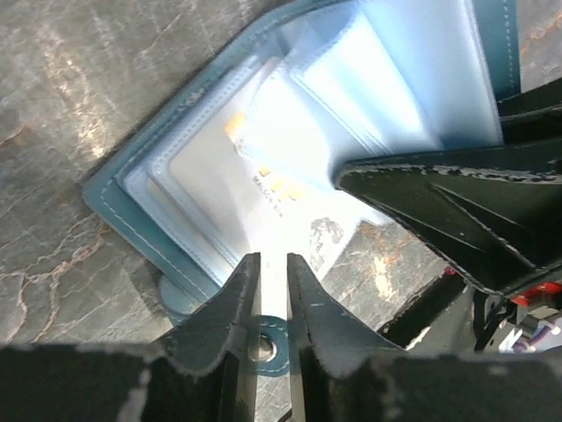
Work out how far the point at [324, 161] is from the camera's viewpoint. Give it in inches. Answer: The point at [324, 161] sits about 7.1 in away.
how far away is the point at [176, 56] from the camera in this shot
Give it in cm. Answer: I'd estimate 13.9 cm.
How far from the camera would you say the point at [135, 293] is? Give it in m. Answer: That's 0.153 m.
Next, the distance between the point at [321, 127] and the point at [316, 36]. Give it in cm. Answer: They're about 3.5 cm apart.
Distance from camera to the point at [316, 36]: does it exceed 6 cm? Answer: Yes
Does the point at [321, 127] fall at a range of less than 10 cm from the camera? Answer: No
